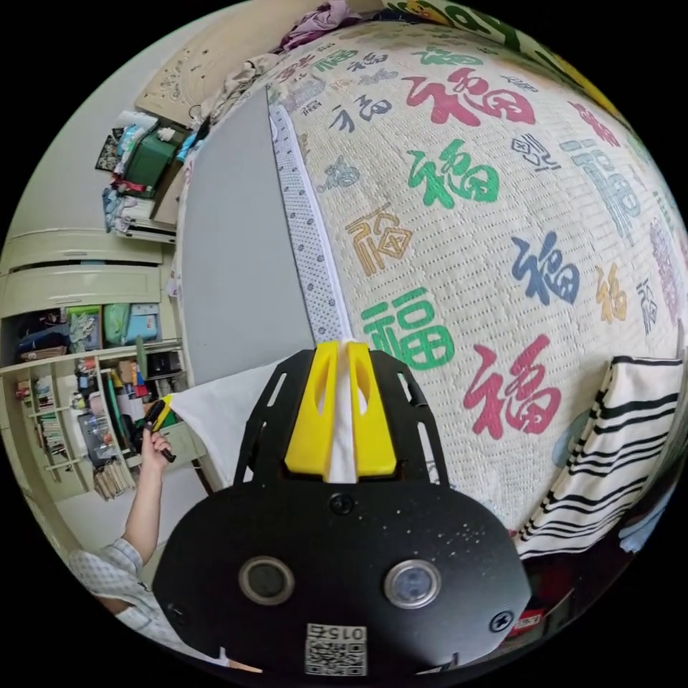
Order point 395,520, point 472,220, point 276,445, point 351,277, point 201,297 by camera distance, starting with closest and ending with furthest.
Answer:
point 395,520 → point 276,445 → point 472,220 → point 351,277 → point 201,297

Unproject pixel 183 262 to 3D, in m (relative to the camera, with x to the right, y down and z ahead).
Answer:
(-0.511, -0.269, 0.477)

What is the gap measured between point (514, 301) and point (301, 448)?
22.4cm

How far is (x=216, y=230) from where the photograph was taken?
1.200ft

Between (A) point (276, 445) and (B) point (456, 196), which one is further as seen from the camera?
(B) point (456, 196)

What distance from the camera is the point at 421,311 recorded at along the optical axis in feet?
0.68

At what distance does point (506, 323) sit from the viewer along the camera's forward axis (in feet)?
0.54

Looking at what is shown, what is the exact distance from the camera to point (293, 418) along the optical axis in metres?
0.07

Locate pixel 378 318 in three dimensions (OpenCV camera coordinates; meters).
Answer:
(0.038, -0.035, 0.234)

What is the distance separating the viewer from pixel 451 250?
0.18 meters

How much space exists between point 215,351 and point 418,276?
41.1 cm

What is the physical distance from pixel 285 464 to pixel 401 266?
0.22m

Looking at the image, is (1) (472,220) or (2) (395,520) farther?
(1) (472,220)

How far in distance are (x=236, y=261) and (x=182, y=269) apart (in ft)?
1.16

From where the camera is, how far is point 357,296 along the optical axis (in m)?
0.24

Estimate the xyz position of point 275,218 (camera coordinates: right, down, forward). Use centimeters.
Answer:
(-11.6, -21.4, 28.0)

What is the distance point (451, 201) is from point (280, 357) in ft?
0.99

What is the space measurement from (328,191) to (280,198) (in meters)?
0.09

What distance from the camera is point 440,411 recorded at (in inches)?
8.28

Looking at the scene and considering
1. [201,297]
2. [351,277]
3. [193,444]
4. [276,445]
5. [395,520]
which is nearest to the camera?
[395,520]

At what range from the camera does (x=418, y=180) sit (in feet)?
0.59

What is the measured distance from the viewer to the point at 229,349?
353 mm
